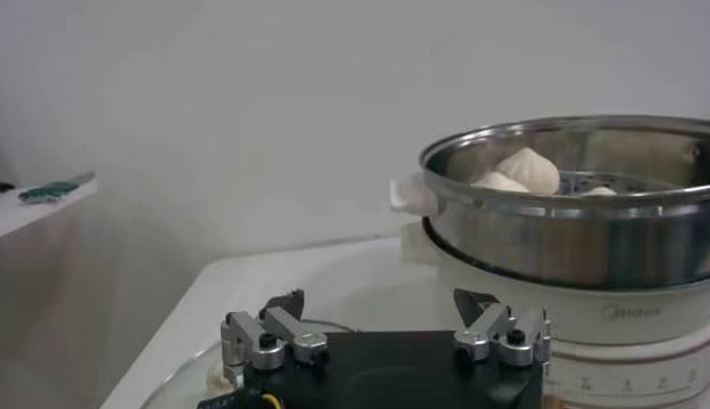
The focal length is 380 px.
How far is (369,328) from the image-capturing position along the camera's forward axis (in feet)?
1.607

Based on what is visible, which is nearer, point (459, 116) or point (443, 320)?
point (443, 320)

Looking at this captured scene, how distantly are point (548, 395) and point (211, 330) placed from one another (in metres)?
0.432

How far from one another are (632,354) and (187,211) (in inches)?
27.44

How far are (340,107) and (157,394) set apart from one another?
48.8cm

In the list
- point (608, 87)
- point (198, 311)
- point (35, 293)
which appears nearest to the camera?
point (198, 311)

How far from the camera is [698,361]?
11.32 inches

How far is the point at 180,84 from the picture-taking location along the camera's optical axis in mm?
634

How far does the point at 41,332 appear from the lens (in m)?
0.810

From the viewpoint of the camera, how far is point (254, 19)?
59.8cm

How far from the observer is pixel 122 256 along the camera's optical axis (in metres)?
0.750

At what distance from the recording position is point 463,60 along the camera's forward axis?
61.8 cm

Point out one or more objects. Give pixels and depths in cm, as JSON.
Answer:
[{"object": "steamer", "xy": [561, 242], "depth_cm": 26.1}]

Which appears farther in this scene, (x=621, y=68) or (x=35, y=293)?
(x=35, y=293)

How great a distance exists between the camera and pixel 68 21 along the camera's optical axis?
59.9cm

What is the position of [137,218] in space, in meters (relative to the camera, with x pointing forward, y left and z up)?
(0.721, 0.419, -0.026)

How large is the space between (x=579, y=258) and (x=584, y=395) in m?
0.126

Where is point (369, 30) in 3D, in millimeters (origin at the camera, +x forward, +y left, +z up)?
(602, -23, 279)
